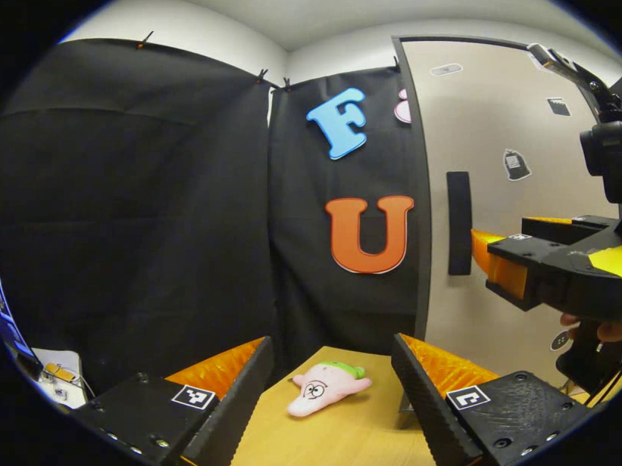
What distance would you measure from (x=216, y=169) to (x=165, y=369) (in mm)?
724

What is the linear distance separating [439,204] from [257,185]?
0.712 m

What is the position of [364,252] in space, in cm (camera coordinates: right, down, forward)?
(18.3, 7.6, 82.0)

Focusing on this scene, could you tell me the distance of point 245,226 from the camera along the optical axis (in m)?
0.818

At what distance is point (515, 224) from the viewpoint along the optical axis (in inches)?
8.78

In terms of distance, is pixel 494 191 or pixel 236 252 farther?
pixel 236 252

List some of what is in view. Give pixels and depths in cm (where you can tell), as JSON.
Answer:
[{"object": "wooden table", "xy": [326, 442]}, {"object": "pink plush toy", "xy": [326, 388], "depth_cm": 46.0}, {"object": "handle", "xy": [458, 222], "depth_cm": 24.1}]

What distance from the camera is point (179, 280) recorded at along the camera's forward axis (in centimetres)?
61.4

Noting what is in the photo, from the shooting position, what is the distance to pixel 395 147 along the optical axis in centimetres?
79.1

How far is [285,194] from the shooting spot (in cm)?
92.8

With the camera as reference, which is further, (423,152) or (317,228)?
(317,228)

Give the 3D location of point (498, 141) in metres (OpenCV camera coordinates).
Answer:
(0.244, -0.141, 0.228)

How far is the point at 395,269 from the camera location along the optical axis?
0.769 metres

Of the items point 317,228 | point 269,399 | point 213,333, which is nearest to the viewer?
point 269,399

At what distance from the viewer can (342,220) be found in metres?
0.856

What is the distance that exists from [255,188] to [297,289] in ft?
1.524

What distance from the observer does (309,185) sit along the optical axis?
36.19 inches

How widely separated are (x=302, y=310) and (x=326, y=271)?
21.8 centimetres
